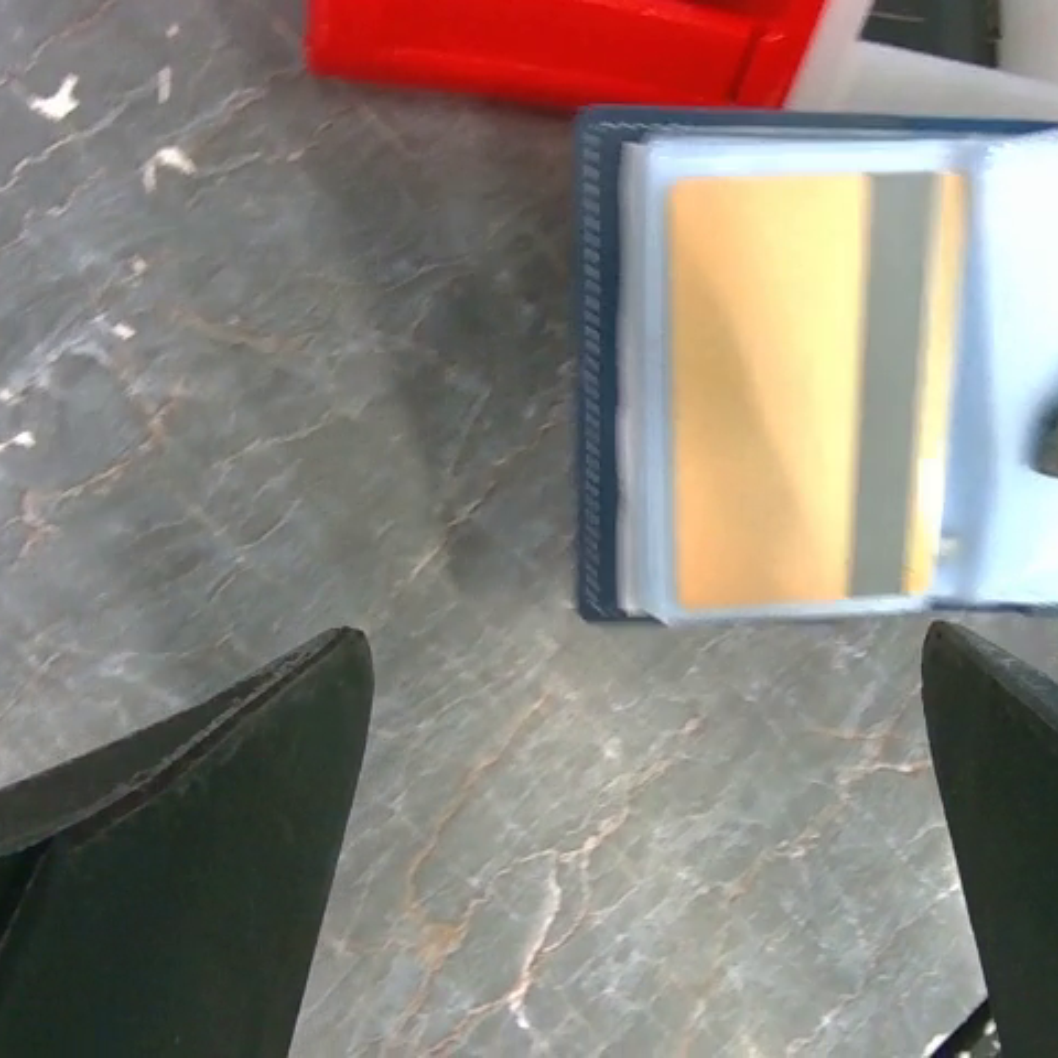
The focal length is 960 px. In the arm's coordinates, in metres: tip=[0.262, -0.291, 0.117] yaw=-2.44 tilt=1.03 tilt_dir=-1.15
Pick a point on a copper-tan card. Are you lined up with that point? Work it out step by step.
Copper-tan card: pixel (814, 258)
Going straight down, the gripper lands at: (475, 639)
Error right in the image: about 0.035 m
Error up in the image: about 0.069 m
Image right, in the arm's axes = (cos(yaw), sin(yaw)) = (cos(-2.44), sin(-2.44)) = (-0.764, -0.645)
Image up, in the arm's axes = (-sin(yaw), cos(yaw)) = (0.645, -0.764)
Move = error right * image right + error up * image up = 0.035 * (-0.764, -0.645) + 0.069 * (0.645, -0.764) = (0.018, -0.075) m
New position = tip + move = (0.262, -0.291) + (0.018, -0.075) = (0.280, -0.366) m
Distance to move = sqrt(0.018^2 + (-0.075)^2) = 0.077 m
Lined up (within 0.02 m)? 0.077 >= 0.02, so no
